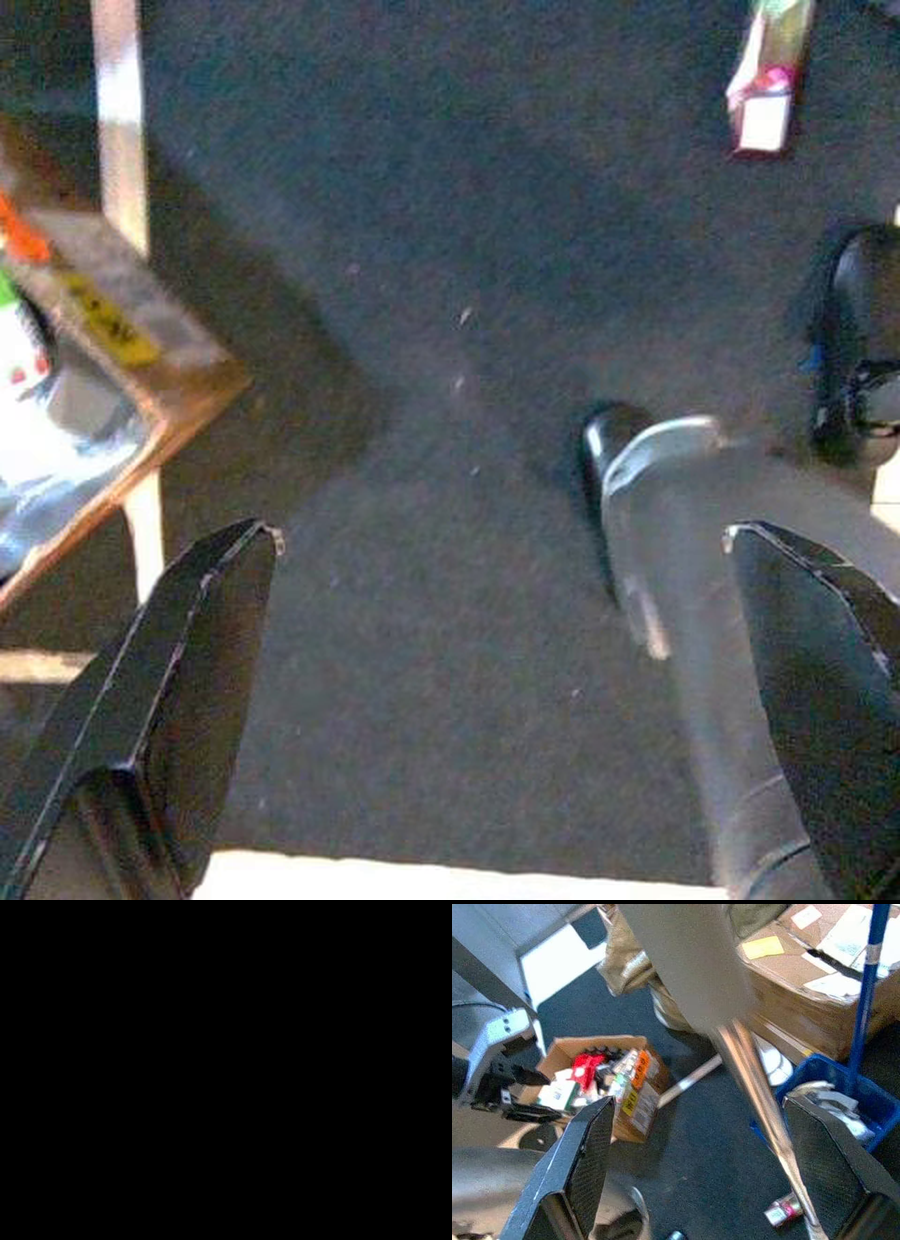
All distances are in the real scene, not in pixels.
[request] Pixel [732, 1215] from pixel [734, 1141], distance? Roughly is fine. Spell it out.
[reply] Twenty centimetres.
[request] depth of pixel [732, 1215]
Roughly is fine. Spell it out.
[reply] Seventy-three centimetres.
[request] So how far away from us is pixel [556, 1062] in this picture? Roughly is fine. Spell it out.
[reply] One hundred fourteen centimetres.
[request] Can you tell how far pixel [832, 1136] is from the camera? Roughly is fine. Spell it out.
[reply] Eight centimetres.
